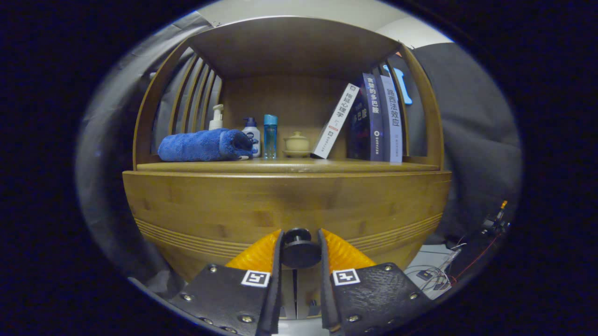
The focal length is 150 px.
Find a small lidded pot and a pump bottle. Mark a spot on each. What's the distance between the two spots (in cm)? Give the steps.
Small lidded pot: at (296, 142), depth ≈ 40.4 cm
Pump bottle: at (216, 117), depth ≈ 37.2 cm
Offset in the image plane ≈ 25.6 cm
Depth offset = 40.4 - 37.2 = 3.2 cm
Total distance = √(offset in the image plane² + depth offset²) = √(25.6² + 3.2²) = 25.8 cm
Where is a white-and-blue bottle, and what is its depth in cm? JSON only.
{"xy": [252, 133], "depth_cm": 42.2}
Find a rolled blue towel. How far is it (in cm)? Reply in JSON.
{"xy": [203, 145], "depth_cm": 20.2}
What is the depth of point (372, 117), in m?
0.306
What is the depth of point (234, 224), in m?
0.155
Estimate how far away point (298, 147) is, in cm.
40.8
